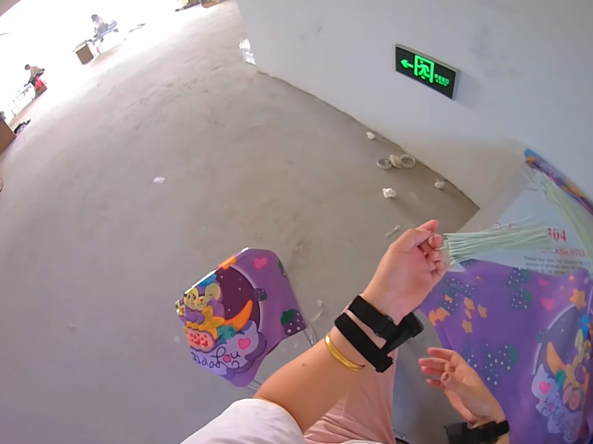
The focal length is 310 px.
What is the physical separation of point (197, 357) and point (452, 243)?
0.745 metres

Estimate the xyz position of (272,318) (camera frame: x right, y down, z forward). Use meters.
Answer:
(-0.057, 0.240, 0.740)

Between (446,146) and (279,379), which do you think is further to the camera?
(446,146)

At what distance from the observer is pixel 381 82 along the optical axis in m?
1.506

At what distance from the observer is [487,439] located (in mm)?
307

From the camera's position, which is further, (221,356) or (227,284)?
(227,284)

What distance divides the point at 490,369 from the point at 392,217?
928mm

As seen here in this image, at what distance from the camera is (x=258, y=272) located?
825 mm

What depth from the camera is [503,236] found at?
0.744 meters

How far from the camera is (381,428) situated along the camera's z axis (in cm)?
46.1

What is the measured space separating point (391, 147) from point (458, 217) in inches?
22.43

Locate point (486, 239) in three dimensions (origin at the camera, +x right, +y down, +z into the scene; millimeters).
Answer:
(541, 38, 752)

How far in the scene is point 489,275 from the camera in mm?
682

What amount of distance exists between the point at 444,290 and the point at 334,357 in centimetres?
47.9

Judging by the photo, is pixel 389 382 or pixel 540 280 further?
pixel 540 280

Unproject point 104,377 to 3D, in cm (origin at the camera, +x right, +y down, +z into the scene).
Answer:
(-91.4, 73.3, 112.5)

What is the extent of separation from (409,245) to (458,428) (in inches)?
12.07

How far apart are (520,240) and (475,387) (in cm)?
57.6

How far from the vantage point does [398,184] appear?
1485 millimetres

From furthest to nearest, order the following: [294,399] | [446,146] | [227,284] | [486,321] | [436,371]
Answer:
[446,146]
[227,284]
[486,321]
[436,371]
[294,399]

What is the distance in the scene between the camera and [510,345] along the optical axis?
576 millimetres

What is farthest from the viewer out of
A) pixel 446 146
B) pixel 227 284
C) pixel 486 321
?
pixel 446 146

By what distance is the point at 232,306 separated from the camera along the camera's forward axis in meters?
0.780
